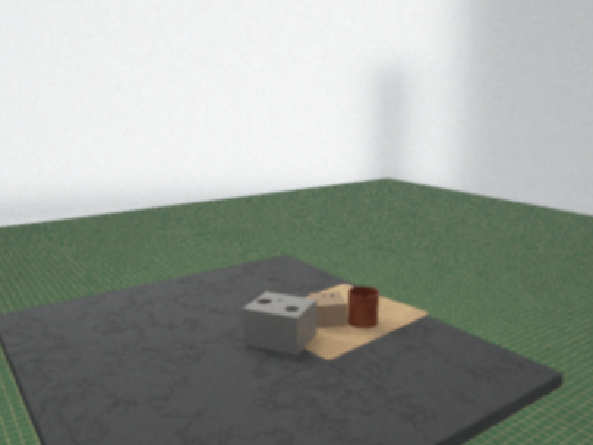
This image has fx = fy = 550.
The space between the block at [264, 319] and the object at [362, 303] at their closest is 9 centimeters.
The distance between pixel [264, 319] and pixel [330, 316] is 17 centimeters.
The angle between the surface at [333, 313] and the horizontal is 90°.
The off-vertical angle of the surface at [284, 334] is 0°.
